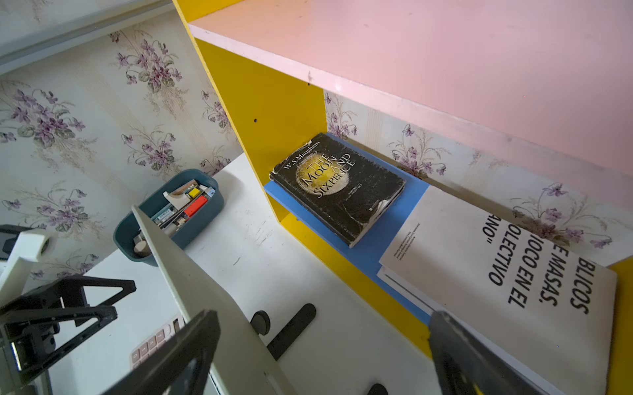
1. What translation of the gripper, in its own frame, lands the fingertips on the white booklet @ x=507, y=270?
22.9 cm to the right, 10.9 cm down and 14.4 cm forward
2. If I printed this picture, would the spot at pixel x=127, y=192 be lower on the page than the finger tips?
no
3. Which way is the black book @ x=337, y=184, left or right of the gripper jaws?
right
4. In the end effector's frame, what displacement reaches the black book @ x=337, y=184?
3.2 cm to the right, 7.7 cm down and 31.3 cm forward
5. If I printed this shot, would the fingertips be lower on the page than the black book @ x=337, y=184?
yes
